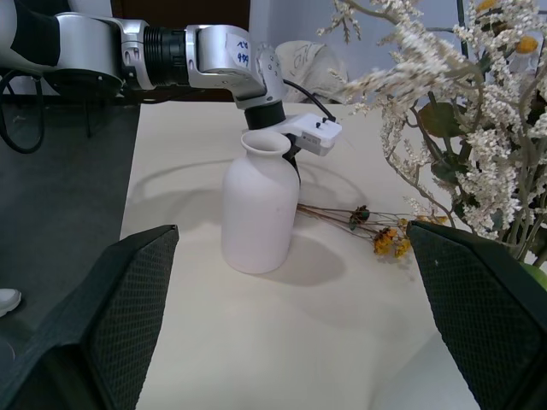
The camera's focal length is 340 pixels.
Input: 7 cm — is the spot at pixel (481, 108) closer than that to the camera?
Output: No
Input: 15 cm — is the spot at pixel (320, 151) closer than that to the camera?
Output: No
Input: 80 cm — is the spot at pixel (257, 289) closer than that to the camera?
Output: Yes
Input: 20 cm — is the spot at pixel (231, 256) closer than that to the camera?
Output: No
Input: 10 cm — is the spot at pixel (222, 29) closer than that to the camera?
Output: No
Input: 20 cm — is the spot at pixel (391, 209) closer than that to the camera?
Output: No
